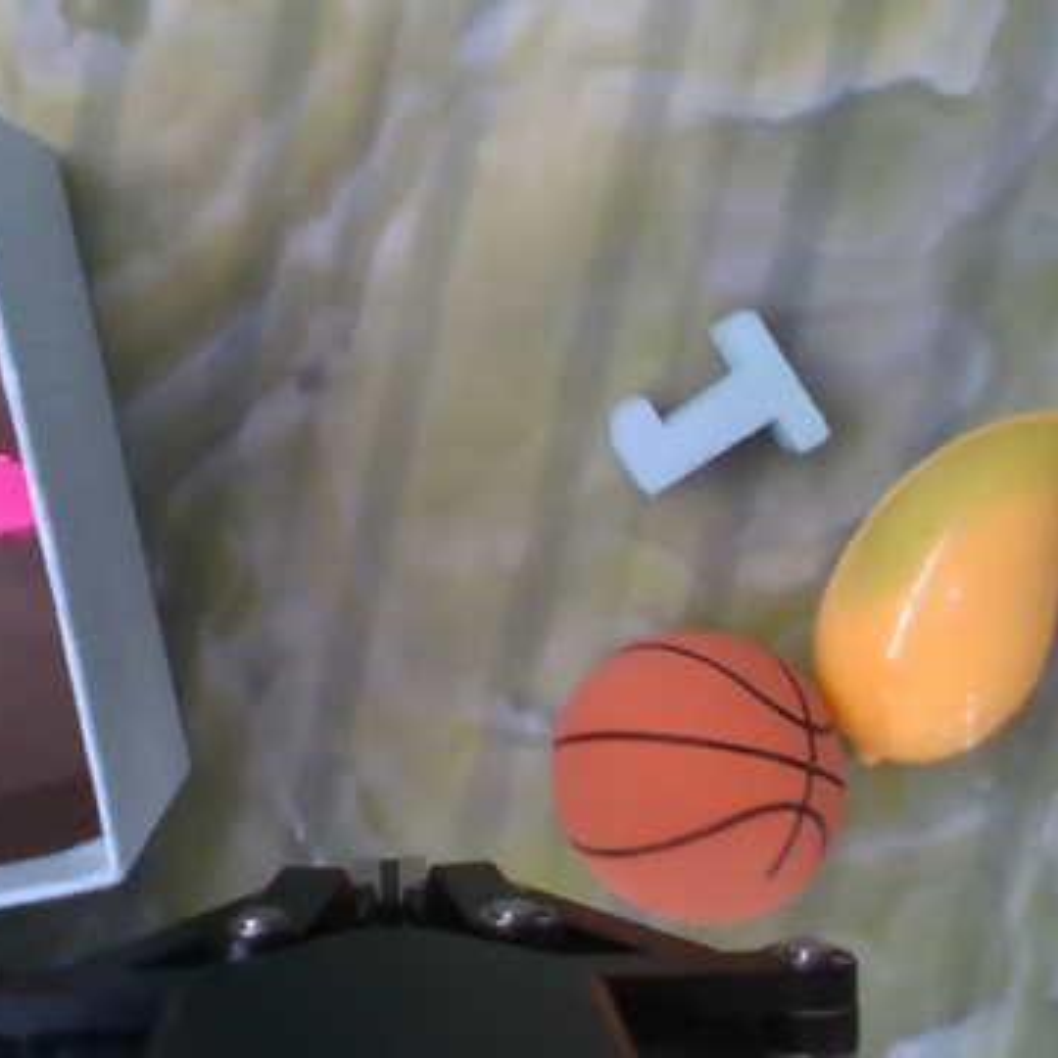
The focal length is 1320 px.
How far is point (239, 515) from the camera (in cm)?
30.7
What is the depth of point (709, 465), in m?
0.304
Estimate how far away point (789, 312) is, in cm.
30.0
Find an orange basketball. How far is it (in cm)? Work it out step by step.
Pixel: (700, 768)
Opposite edges: (553, 777), (841, 777)
Size in pixels = 841 - 553 = 288 px
Actual size ≈ 5.7 cm
Depth = focal length × actual size / size in pixels = 1320 × 5.7 / 288 = 26.1 cm
